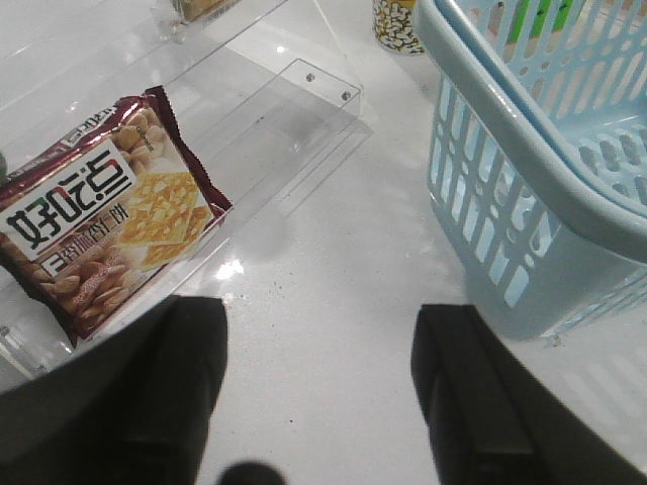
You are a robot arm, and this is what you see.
The distance from the camera to the spot at pixel (32, 230) is 29 centimetres.
The distance from the camera to the spot at pixel (300, 24) is 58 centimetres.
The distance from the camera to the spot at pixel (199, 151) is 47 centimetres.
The distance from the camera to the spot at pixel (167, 199) is 35 centimetres.
The distance from the camera to the spot at pixel (542, 378) is 35 centimetres.
The distance from the camera to the spot at pixel (615, 17) is 37 centimetres.
